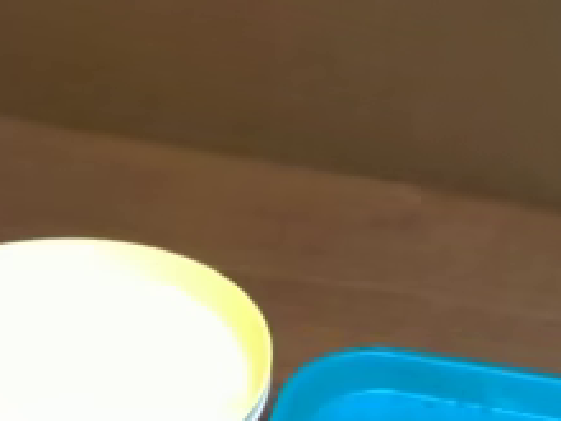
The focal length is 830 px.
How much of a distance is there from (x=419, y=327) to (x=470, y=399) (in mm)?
70

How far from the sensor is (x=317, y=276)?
0.484 metres

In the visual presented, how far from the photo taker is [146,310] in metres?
0.421

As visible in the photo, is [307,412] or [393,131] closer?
[307,412]

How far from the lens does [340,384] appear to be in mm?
377

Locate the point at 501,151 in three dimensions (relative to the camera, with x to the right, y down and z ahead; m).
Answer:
(0.163, -0.044, 0.602)

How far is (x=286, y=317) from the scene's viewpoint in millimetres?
443

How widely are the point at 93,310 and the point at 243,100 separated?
281 mm

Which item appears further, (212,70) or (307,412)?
(212,70)

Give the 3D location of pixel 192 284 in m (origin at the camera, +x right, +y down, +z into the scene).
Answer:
(-0.042, 0.037, 0.422)

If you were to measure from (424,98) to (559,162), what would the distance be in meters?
0.109

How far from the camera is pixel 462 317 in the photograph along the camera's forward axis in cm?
44.8

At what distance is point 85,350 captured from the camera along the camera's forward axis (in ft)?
1.306

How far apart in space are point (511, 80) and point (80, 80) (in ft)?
1.123

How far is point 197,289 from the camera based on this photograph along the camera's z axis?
1.375 feet

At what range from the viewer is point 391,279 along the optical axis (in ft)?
1.587

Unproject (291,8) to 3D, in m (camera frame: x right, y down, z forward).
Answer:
(0.011, -0.142, 0.613)

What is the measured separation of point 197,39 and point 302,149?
11.0 cm

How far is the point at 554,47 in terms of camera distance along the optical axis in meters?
0.556

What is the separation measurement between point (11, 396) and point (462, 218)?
12.49 inches
